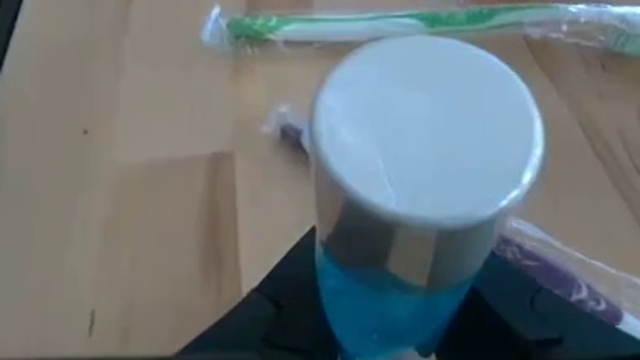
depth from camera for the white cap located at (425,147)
Its depth is about 5.0cm.
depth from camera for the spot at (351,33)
Its depth is about 21.3cm.
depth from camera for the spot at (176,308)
Its depth is about 16.2cm.
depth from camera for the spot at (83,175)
Its depth is about 19.0cm.
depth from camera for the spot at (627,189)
Its depth is about 17.4cm.
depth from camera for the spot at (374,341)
Its depth is about 7.8cm.
